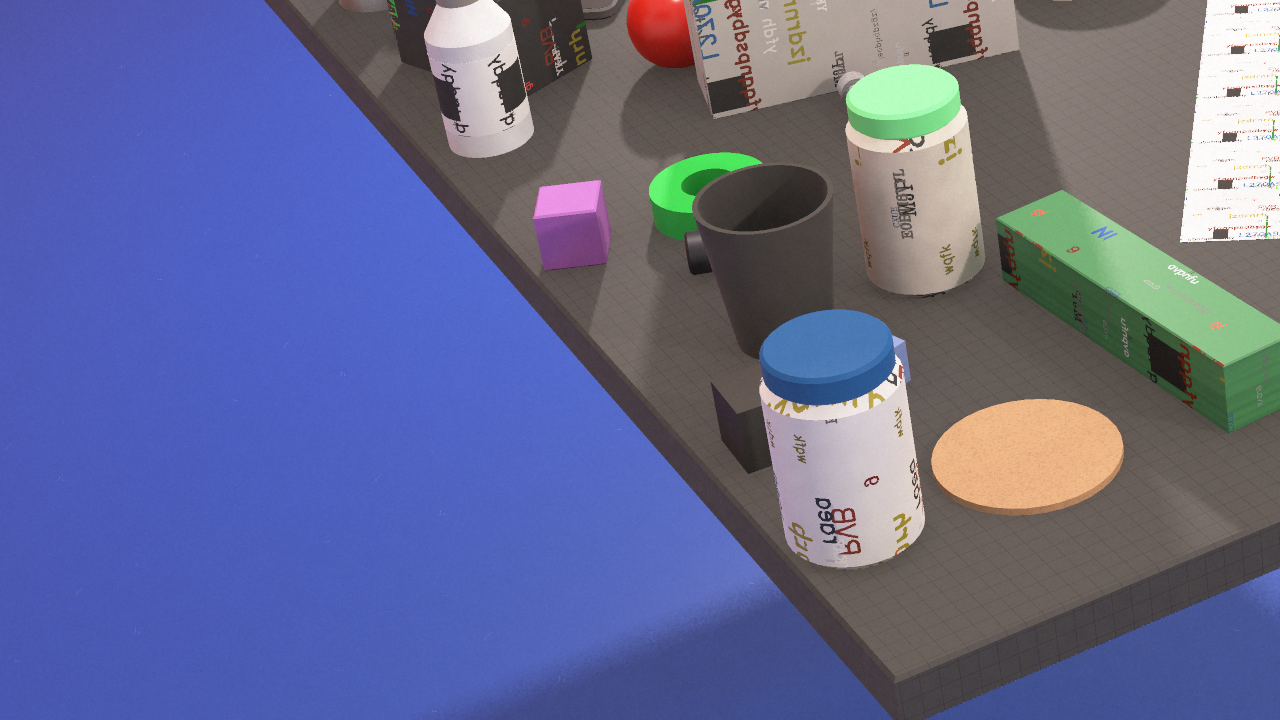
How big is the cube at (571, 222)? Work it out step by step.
Physical size ≈ 4.7 cm
Endpoints: (567, 184), (576, 266)
Size in the image = sqrt((576 - 567)^2 + (266 - 184)^2) = 82 px
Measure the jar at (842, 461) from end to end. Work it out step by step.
Physical size ≈ 12.2 cm
Endpoints: (820, 311), (859, 568)
Size in the image = sqrt((859 - 820)^2 + (568 - 311)^2) = 260 px
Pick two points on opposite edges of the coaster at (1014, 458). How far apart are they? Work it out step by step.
Physical size ≈ 9.3 cm
Endpoints: (932, 469), (1122, 445)
Size in the image = sqrt((1122 - 932)^2 + (469 - 445)^2) = 192 px
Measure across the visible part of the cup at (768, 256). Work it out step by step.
Physical size ≈ 6.6 cm
Endpoints: (714, 275), (833, 234)
Size in the image = sqrt((833 - 714)^2 + (275 - 234)^2) = 126 px
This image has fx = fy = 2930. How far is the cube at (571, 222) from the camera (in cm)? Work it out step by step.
Depth = focal length * physical size / size in the image = 2930 * 4.7 / 82 = 167.9 cm
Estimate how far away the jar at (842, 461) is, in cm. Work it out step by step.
Depth = focal length * physical size / size in the image = 2930 * 12.2 / 260 = 137.5 cm
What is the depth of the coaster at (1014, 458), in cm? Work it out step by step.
Depth = focal length * physical size / size in the image = 2930 * 9.3 / 192 = 141.9 cm
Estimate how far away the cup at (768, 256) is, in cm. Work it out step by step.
Depth = focal length * physical size / size in the image = 2930 * 6.6 / 126 = 153.5 cm
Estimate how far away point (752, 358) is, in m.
1.561
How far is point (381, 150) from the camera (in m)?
3.353
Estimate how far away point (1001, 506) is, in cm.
140.2
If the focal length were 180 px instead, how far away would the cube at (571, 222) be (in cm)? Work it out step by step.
Depth = focal length * physical size / size in the image = 180 * 4.7 / 82 = 10.3 cm
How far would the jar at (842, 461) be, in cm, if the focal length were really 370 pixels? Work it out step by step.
Depth = focal length * physical size / size in the image = 370 * 12.2 / 260 = 17.4 cm
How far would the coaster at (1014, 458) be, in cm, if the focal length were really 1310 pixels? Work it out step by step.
Depth = focal length * physical size / size in the image = 1310 * 9.3 / 192 = 63.5 cm
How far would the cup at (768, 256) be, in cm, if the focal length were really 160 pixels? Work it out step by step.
Depth = focal length * physical size / size in the image = 160 * 6.6 / 126 = 8.4 cm
